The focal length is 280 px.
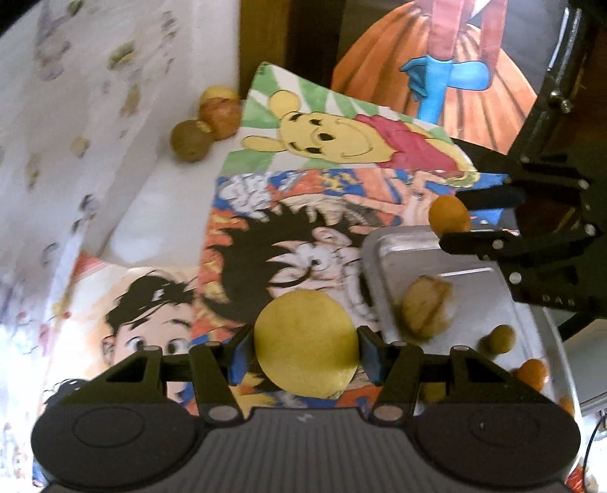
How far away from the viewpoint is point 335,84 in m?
0.58

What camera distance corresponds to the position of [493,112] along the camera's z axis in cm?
56.7

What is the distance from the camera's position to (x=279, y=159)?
335 millimetres

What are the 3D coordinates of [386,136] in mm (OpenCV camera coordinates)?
(127, -203, 402)

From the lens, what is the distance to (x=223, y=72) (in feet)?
1.21

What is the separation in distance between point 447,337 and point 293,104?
1.287 ft

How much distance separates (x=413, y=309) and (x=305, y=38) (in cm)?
60.9

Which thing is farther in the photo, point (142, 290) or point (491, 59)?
point (491, 59)

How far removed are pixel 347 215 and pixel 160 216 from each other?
0.630 ft

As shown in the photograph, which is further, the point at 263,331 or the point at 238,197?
the point at 238,197

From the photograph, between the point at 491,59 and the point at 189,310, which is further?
the point at 491,59

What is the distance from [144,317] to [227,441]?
185 mm

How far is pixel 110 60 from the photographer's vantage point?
0.438ft

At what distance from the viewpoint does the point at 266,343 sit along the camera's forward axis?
0.446ft

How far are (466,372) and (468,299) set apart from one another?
0.642 ft

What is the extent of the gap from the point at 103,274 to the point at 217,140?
0.24 metres

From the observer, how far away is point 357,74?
549 mm

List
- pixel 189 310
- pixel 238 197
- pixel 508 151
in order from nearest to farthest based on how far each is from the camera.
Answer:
pixel 189 310 → pixel 238 197 → pixel 508 151

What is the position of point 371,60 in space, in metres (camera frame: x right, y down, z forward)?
(0.153, -0.471, 0.515)

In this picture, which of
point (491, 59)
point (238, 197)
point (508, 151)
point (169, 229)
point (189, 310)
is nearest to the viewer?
point (189, 310)

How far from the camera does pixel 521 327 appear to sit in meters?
0.22

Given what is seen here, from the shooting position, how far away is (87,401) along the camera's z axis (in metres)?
0.05

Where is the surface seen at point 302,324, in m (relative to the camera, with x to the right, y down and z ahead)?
(-0.002, 0.030, 0.135)
